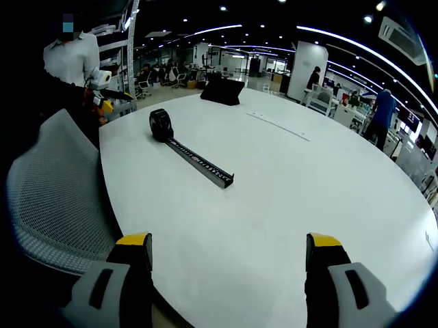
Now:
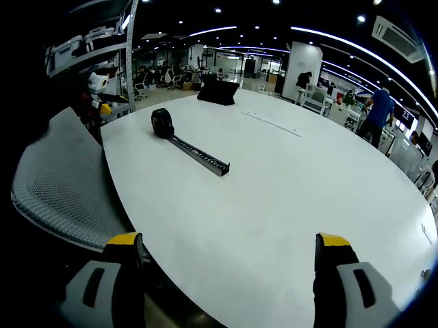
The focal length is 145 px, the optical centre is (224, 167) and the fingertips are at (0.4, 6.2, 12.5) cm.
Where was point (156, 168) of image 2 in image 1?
[152, 176]
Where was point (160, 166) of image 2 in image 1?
[157, 174]
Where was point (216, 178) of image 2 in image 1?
[219, 190]
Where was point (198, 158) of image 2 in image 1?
[198, 167]
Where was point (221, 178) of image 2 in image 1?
[224, 190]
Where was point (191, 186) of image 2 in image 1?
[190, 199]
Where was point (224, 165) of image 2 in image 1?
[227, 176]
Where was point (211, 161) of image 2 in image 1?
[213, 171]
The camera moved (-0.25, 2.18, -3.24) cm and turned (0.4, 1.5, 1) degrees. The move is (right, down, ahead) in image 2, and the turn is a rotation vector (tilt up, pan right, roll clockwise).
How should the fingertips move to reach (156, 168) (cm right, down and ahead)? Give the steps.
Match in image 1: (152, 176)
Lens distortion: too large to triangulate
Depth ≈ 32.2 cm
Right of the camera ≈ -16.3 cm
Down from the camera ≈ 0.1 cm
Offset = (right, down, depth) - fingertips = (-16.3, 0.1, 32.2) - (0.4, 6.2, 12.5) = (-16.7, -6.1, 19.7) cm
Is that point where the fingertips would close? no
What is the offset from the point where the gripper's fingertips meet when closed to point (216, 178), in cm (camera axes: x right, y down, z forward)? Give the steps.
Match in image 1: (219, 190)
Lens distortion: too large to triangulate
Depth ≈ 31.3 cm
Right of the camera ≈ -1.7 cm
Down from the camera ≈ 2.2 cm
Offset = (right, down, depth) - fingertips = (-1.7, 2.2, 31.3) - (0.4, 6.2, 12.5) = (-2.1, -4.0, 18.8) cm
Is that point where the fingertips would close? no
